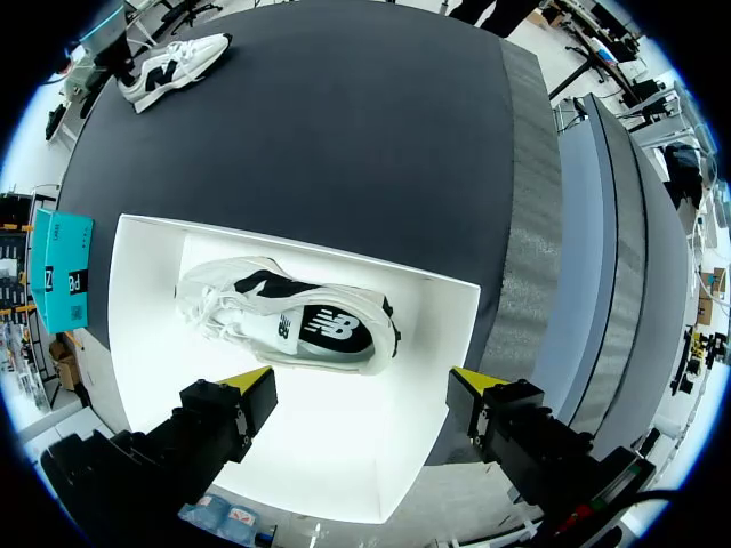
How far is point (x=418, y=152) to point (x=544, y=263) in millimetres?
267
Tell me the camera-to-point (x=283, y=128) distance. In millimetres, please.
297
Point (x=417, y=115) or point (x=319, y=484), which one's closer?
point (x=319, y=484)
